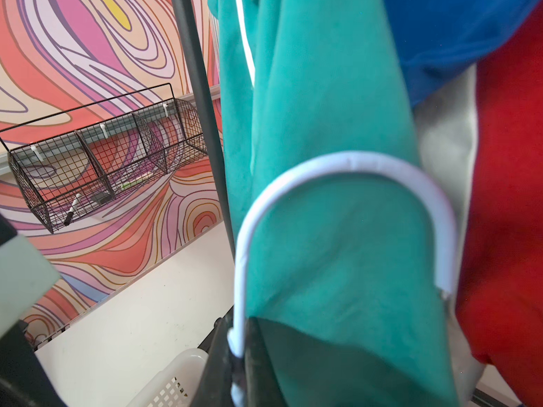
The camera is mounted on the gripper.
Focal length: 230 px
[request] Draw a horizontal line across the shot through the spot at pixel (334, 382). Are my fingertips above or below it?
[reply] Above.
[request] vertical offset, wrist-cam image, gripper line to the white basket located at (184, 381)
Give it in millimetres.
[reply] down: 344
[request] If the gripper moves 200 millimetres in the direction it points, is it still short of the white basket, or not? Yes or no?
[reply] No.
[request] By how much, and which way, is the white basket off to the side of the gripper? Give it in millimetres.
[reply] left: 97
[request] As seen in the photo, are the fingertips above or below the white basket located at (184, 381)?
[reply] Above.
